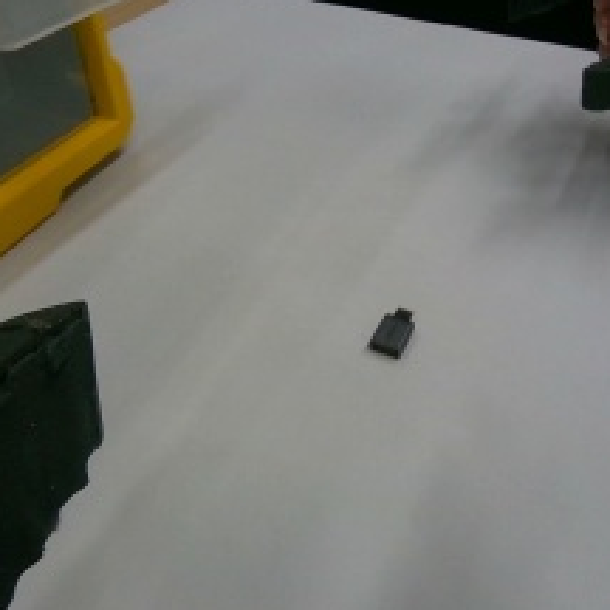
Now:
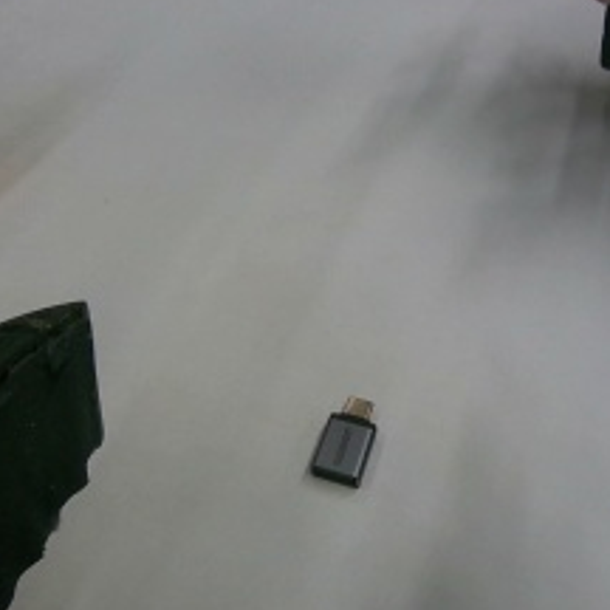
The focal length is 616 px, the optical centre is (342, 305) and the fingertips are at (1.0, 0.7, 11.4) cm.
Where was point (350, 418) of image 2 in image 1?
[398, 317]
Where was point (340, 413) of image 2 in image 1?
[391, 315]
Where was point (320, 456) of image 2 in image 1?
[376, 337]
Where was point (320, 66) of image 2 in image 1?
[394, 99]
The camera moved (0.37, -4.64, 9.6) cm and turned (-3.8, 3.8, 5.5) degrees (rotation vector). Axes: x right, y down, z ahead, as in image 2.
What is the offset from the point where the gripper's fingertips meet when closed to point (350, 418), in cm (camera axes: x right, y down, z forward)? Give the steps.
Same point in image 1: (398, 317)
Lens distortion: small
With the camera's turn undone = (398, 317) rotated by (3.8, -3.8, -5.5) degrees = (356, 273)
Disparity in y = 273 - 418 = -145 px
Pixels from centre = 273 - 305 = -32 px
Depth = (focal length · move down - pixels from centre · move ahead) / disparity = (616 · (-4.64) - (-32) · 9.6) / (-145) = (-2858.24 - (-307.2)) / (-145) = -2551.04 / (-145) = 17.6 cm
Right of the camera = (x - centre x) · depth / focal length = (350 - 342) · 17.6 / 616 = 0.2 cm
Down from the camera = (y - centre y) · depth / focal length = (418 - 305) · 17.6 / 616 = 3.2 cm
Offset = (right, down, depth) - fingertips = (0.2, 3.2, 17.6) - (1.0, 0.7, 11.4) = (-0.8, 2.5, 6.2) cm
Is that point where the fingertips would close? no
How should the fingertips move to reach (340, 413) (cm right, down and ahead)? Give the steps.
Same point in image 1: (391, 315)
Lens distortion: small
With the camera's turn undone = (391, 315) rotated by (3.8, -3.8, -5.5) degrees = (349, 271)
Disparity in y = 271 - 413 = -142 px
Pixels from centre = 271 - 305 = -34 px
Depth = (focal length · move down - pixels from centre · move ahead) / disparity = (616 · (-4.64) - (-34) · 9.6) / (-142) = (-2858.24 - (-326.4)) / (-142) = -2531.84 / (-142) = 17.8 cm
Right of the camera = (x - centre x) · depth / focal length = (340 - 342) · 17.8 / 616 = -0.1 cm
Down from the camera = (y - centre y) · depth / focal length = (413 - 305) · 17.8 / 616 = 3.1 cm
Offset = (right, down, depth) - fingertips = (-0.1, 3.1, 17.8) - (1.0, 0.7, 11.4) = (-1.1, 2.4, 6.4) cm
Is that point where the fingertips would close? no
